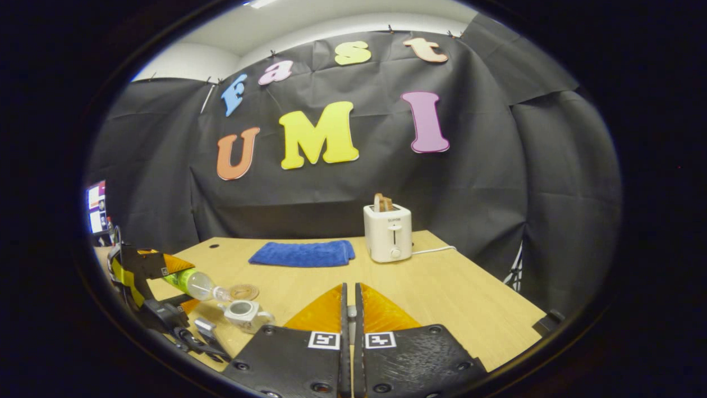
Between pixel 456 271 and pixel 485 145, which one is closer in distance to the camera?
pixel 456 271

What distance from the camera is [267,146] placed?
76.0 cm

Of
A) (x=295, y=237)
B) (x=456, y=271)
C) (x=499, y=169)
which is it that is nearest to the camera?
(x=456, y=271)

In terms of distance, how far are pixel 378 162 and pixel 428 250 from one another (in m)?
0.39

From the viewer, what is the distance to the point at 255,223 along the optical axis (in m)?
0.79

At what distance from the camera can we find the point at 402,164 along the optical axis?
25.36 inches

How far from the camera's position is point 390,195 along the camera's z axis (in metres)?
0.68

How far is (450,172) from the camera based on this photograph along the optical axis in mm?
612

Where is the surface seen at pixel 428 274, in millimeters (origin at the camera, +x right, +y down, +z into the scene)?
(180, 198, 378)

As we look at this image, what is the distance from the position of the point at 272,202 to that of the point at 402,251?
0.58m

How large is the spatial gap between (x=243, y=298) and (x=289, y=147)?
66.6cm

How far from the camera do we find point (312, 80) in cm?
70.3

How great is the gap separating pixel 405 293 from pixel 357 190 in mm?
460

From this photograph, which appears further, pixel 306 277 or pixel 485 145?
pixel 485 145

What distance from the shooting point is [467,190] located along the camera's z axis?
604 millimetres

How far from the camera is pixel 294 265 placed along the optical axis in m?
0.49

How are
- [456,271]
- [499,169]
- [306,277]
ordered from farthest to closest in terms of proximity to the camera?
[499,169]
[306,277]
[456,271]

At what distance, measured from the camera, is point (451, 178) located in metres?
0.62

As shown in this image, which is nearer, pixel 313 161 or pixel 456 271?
pixel 456 271

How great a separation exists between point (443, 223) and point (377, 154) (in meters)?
0.39

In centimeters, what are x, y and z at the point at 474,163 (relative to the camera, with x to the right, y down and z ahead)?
(45.2, -16.3, 57.9)

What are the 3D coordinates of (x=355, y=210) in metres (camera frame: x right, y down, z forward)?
(0.008, 0.050, 0.705)

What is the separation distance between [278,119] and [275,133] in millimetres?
78
